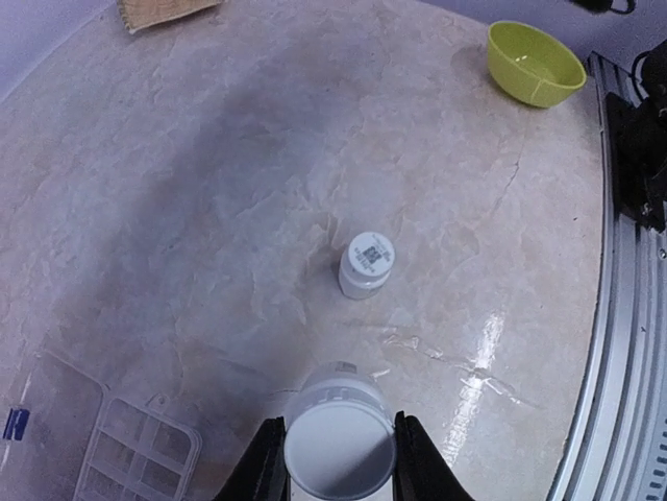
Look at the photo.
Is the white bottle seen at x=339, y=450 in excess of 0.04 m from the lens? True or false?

true

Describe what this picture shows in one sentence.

A gripper with dark fingers holds a white-capped container above a pale marbled surface, with another small white container, a yellow-green bowl and a clear divided tray around it.

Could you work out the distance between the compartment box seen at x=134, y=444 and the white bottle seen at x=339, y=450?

0.182 m or so.

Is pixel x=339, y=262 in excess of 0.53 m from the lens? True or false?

false

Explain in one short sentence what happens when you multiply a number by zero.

Any number multiplied by zero gives zero.

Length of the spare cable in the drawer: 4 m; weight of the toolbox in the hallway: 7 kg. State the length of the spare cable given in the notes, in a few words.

4 m

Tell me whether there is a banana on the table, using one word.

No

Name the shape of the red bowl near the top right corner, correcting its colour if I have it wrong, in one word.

Yellow-green

